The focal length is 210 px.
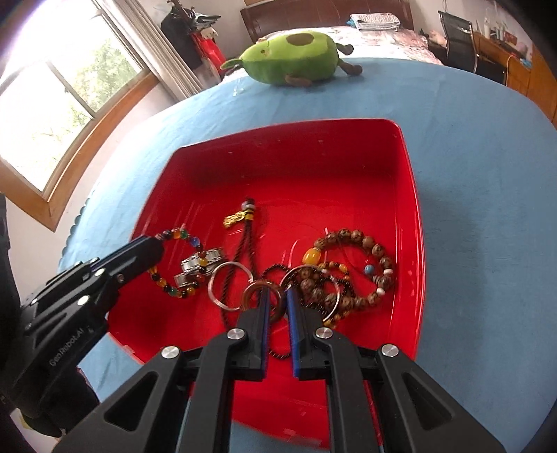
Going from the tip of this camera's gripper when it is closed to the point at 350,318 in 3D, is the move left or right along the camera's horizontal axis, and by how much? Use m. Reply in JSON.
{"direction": "right", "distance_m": 0.056}

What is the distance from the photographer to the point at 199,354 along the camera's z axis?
65 millimetres

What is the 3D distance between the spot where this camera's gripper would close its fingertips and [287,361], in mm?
71

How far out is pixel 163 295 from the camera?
0.221 metres

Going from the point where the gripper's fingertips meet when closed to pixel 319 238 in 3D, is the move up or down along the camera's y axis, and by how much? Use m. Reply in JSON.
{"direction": "up", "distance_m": 0.036}

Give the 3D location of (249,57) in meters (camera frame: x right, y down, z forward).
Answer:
(-0.055, -0.338, 0.294)

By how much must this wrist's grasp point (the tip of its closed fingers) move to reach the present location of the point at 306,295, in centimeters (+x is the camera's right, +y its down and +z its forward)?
(2.1, 0.8, 3.3)

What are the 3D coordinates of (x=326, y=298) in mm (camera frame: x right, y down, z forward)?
(37, 46, 156)

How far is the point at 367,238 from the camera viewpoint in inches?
6.56

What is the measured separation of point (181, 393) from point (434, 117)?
363mm

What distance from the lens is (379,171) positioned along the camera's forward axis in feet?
0.622

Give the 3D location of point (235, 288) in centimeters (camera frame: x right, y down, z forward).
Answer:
(-4.1, 4.8, 19.9)

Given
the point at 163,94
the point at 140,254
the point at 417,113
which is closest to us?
the point at 140,254

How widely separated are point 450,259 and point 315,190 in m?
0.151

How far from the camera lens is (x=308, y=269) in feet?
0.557

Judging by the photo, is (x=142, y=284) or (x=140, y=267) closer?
(x=140, y=267)

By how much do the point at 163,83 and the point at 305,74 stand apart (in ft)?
5.874

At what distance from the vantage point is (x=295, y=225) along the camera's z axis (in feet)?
0.682

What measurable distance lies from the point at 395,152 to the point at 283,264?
144 mm

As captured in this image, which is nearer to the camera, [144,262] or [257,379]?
[257,379]

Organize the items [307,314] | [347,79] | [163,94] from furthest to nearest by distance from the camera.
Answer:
[163,94]
[347,79]
[307,314]

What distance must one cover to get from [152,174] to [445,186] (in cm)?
47.2

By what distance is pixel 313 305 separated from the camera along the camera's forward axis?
0.158 meters

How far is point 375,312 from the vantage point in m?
0.149

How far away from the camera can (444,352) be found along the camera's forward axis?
11.3 cm

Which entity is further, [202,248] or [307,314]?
[202,248]

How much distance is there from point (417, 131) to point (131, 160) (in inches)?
25.55
